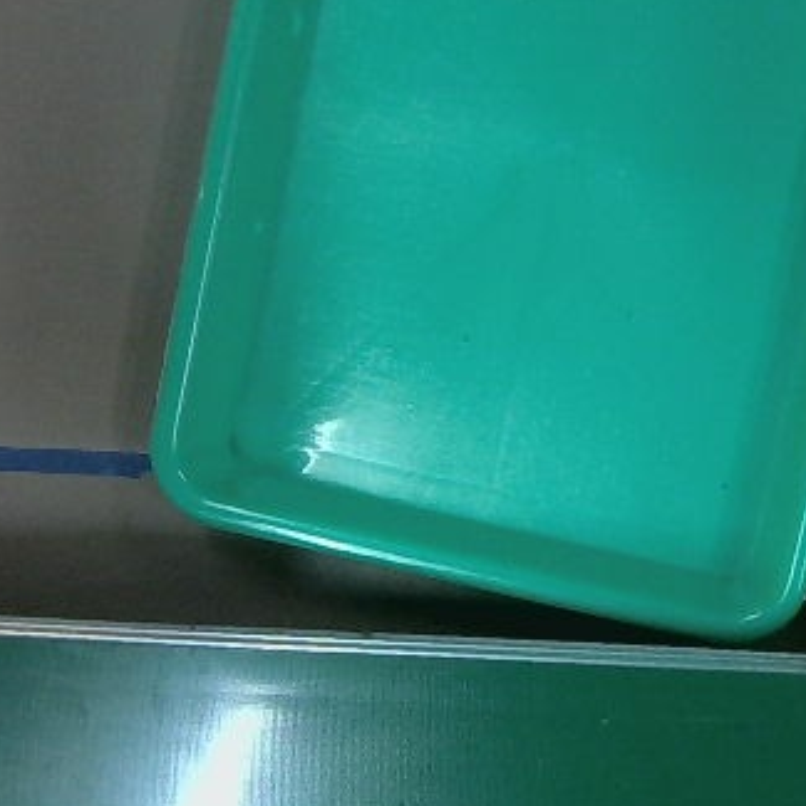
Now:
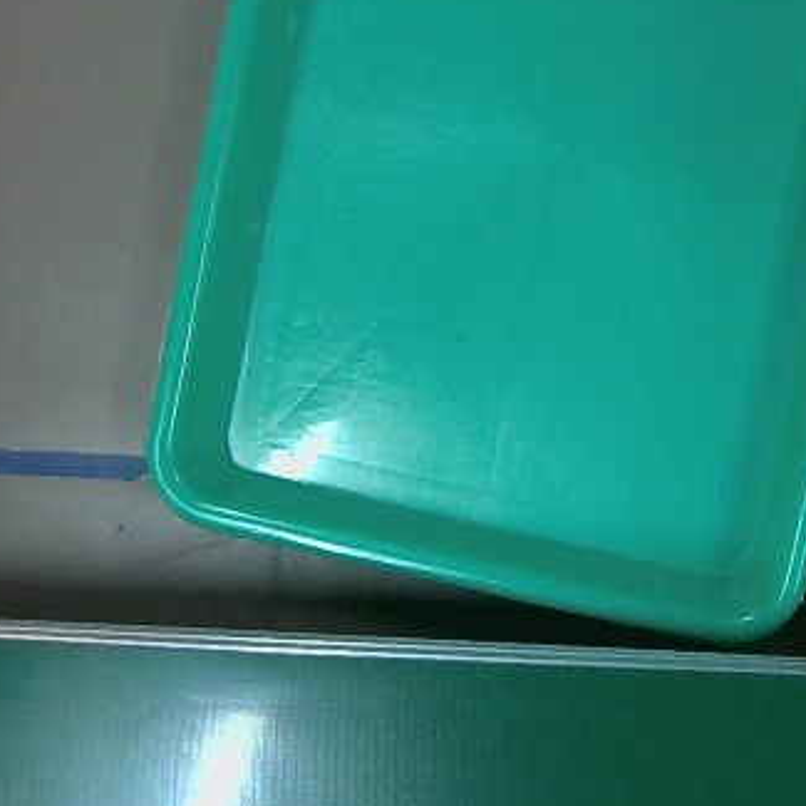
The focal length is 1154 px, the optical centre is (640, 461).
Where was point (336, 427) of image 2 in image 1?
[340, 425]
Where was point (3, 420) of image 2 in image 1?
[6, 417]
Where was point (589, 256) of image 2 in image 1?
[593, 255]
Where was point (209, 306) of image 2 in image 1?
[213, 303]
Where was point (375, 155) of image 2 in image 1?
[380, 153]
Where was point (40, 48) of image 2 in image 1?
[45, 45]
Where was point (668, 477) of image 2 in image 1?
[671, 476]
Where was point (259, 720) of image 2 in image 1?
[262, 718]
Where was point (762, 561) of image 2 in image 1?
[765, 561]
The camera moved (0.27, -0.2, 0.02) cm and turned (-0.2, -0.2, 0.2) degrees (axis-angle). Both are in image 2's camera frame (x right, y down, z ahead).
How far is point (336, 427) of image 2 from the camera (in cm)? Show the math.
Same point in image 1: (340, 425)
Lens distortion: small
Corrected for the turn = (340, 425) rotated by (0.2, 0.2, -0.2) degrees = (344, 422)
Parallax in x = 344 - 336 = 8 px, too small to triangulate
Depth ≈ 45.0 cm
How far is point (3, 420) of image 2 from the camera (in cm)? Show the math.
Same point in image 1: (6, 417)
Lens distortion: small
Corrected for the turn = (6, 417) rotated by (0.2, 0.2, -0.2) degrees = (11, 415)
Parallax in x = 11 - 3 = 8 px, too small to triangulate
Depth ≈ 45.7 cm
